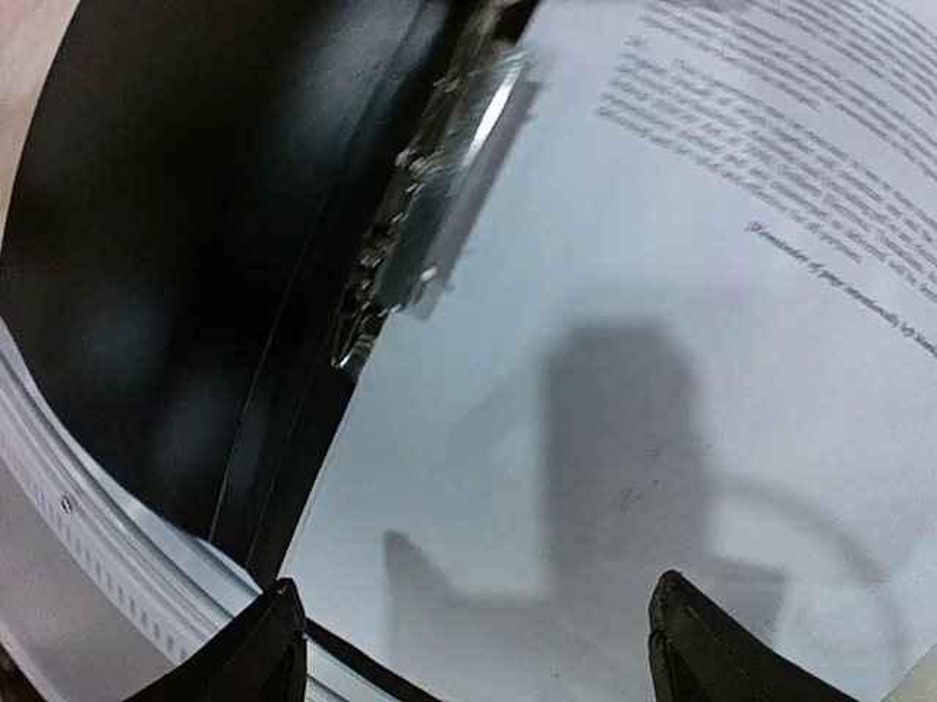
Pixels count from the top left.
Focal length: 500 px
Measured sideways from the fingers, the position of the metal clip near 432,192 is 1.0 cm to the left.
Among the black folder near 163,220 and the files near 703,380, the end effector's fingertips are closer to the files.
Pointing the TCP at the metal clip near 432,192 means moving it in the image up.
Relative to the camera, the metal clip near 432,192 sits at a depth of 12.1 cm.
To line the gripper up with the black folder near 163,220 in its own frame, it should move 12.2 cm to the left and 6.3 cm up.
